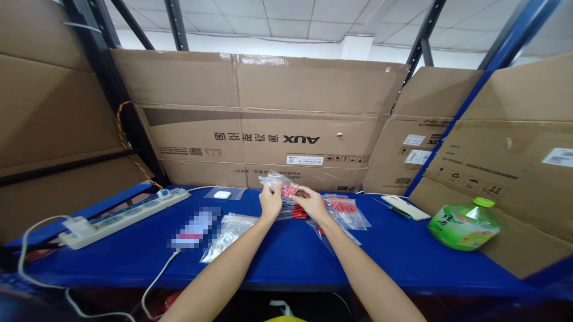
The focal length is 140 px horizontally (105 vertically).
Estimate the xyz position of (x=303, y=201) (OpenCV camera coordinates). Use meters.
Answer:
(0.037, 0.152, 0.423)

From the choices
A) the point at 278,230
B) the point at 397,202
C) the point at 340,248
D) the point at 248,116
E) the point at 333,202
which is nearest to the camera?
the point at 340,248

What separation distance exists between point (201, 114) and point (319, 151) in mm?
452

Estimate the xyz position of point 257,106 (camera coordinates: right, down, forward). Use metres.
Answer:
(-0.109, -0.244, 0.473)

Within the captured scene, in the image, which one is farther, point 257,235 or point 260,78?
point 260,78

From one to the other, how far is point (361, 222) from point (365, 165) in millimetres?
287

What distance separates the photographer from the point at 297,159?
572 millimetres

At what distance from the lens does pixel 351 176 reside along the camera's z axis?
2.063 ft

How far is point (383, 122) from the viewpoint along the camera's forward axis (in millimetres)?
511

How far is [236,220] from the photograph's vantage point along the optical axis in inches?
17.52

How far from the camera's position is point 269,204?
41.2 cm

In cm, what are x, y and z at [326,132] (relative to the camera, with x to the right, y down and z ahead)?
(13.0, -14.0, 51.1)

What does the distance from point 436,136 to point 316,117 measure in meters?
0.484

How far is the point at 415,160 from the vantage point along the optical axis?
1.977 feet

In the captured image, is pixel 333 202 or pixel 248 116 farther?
pixel 333 202

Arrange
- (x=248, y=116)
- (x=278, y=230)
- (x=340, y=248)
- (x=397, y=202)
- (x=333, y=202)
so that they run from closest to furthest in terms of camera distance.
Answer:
(x=340, y=248) → (x=278, y=230) → (x=248, y=116) → (x=333, y=202) → (x=397, y=202)

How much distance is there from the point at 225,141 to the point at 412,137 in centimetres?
71.5

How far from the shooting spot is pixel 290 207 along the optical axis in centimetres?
54.3

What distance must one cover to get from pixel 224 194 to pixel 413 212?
757 mm

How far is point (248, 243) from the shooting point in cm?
31.6

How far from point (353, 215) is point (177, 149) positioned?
0.747 metres

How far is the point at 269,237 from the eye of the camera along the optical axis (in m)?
0.399

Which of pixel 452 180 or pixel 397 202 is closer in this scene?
pixel 452 180
